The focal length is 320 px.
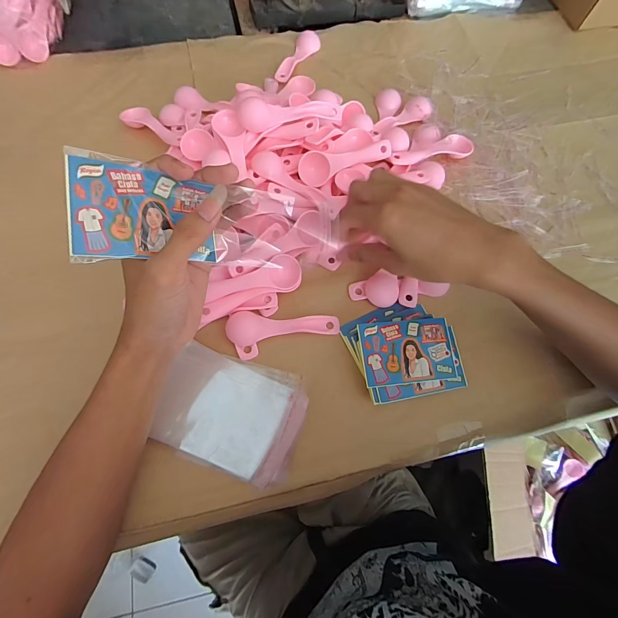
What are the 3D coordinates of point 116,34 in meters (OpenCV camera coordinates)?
(-0.283, -0.404, 0.475)

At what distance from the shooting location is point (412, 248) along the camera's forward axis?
25.6cm

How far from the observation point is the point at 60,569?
0.227 m

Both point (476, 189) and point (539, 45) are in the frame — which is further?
point (539, 45)

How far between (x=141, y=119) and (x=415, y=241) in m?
0.375

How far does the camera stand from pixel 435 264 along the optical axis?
25.3 centimetres

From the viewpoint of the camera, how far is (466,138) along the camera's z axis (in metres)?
0.403

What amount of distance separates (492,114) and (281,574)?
75.4 centimetres

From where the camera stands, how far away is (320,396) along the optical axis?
0.312 m

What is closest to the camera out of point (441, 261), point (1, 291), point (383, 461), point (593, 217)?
point (441, 261)

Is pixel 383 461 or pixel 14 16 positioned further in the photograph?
pixel 14 16

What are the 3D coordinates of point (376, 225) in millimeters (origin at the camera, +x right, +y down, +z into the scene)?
(55, -68, 263)

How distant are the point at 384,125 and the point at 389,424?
0.354m

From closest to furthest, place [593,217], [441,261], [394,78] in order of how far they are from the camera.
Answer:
[441,261]
[593,217]
[394,78]

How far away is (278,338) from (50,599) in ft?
0.827

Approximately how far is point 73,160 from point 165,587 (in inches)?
50.33

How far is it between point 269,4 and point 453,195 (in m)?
0.399

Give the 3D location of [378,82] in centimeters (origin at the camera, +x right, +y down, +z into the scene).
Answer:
(9.9, -32.2, 45.9)

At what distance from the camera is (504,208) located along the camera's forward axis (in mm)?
389

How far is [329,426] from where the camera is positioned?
11.96 inches

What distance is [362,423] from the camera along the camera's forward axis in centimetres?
30.3

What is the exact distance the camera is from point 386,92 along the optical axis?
45.0cm

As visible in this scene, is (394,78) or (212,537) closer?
(394,78)
